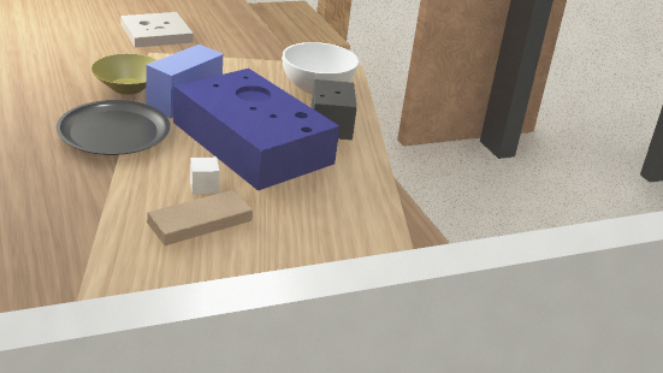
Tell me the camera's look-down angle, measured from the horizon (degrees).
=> 32
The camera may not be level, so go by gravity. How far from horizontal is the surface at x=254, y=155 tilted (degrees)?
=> 90
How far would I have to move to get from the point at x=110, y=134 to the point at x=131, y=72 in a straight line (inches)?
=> 7
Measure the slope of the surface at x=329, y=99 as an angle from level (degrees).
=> 1
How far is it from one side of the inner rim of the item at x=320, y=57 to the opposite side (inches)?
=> 4
